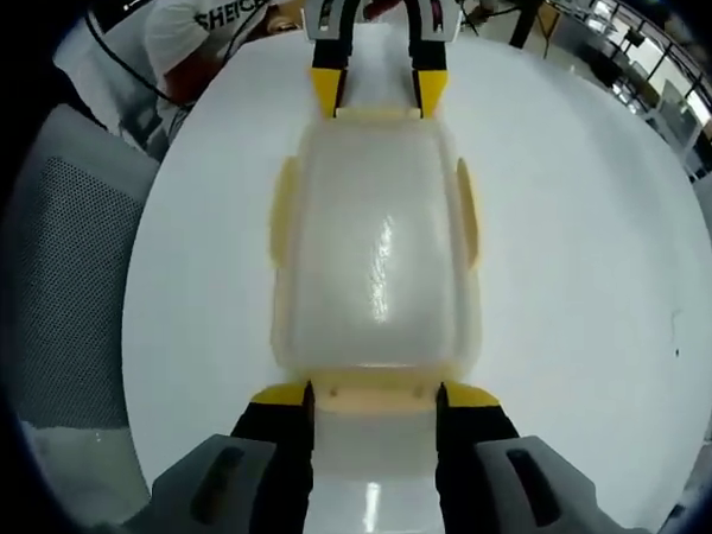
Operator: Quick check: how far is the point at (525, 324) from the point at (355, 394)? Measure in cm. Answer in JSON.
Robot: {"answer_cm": 10.6}
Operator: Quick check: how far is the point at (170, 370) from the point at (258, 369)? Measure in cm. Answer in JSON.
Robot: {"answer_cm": 7.6}
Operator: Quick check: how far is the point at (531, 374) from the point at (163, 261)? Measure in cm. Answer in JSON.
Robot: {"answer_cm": 26.5}
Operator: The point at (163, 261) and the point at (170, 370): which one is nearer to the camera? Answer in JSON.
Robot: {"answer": "point at (170, 370)"}
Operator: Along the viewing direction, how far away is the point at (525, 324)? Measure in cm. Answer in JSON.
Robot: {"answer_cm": 12.3}
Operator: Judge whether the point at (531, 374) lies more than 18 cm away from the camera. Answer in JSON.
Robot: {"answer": false}
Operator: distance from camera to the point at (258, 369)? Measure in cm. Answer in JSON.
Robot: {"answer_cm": 12.7}
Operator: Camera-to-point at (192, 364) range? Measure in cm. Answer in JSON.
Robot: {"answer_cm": 13.0}
